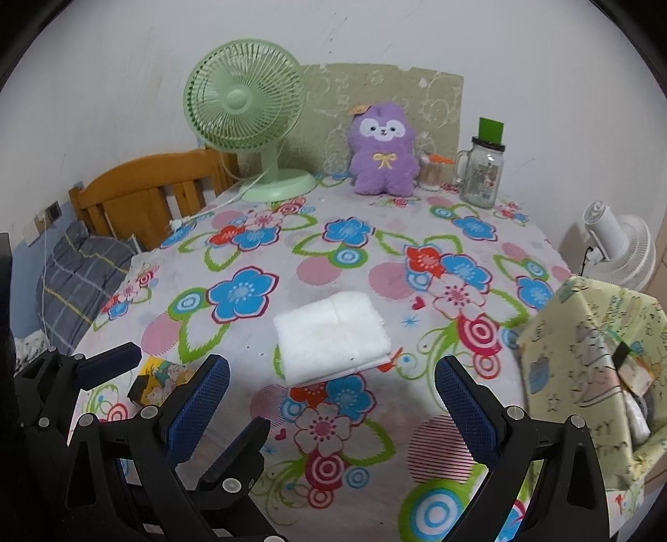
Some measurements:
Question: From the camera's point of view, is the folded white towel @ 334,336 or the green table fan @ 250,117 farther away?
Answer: I'd go with the green table fan.

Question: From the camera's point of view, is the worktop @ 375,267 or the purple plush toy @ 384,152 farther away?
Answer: I'd go with the purple plush toy.

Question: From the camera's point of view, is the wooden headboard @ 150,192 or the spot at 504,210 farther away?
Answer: I'd go with the wooden headboard @ 150,192.

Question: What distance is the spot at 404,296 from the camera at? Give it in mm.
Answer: About 265 mm from the camera.

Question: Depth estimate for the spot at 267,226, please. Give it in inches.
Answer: About 15.6 in.

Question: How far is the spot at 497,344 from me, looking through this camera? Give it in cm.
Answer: Maybe 20.9 cm.

